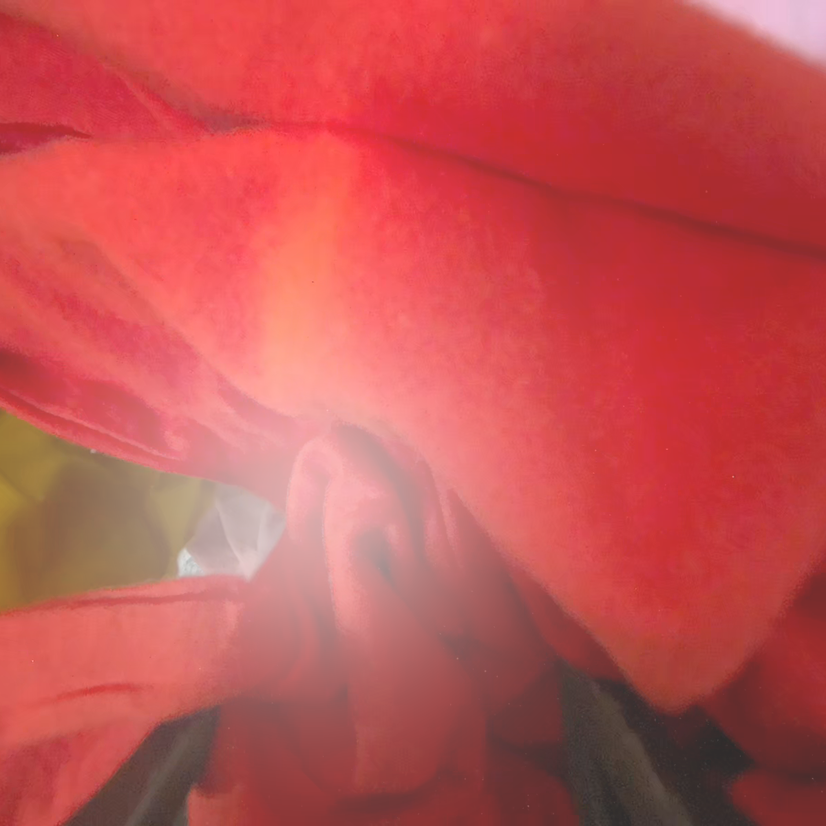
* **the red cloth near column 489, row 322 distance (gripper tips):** 7.1 cm
